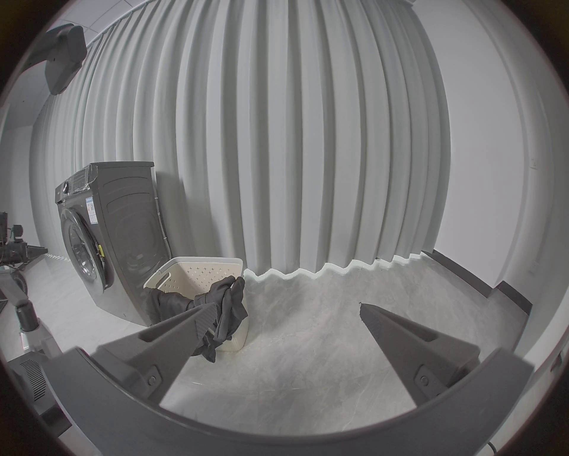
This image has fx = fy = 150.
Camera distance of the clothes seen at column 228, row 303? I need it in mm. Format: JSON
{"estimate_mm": 407}
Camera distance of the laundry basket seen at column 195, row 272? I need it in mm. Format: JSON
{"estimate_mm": 666}
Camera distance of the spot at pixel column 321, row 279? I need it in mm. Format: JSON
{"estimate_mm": 1027}
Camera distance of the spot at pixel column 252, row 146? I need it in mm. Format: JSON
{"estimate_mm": 789}
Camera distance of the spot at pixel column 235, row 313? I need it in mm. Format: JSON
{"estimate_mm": 417}
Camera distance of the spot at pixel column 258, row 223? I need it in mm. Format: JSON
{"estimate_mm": 945}
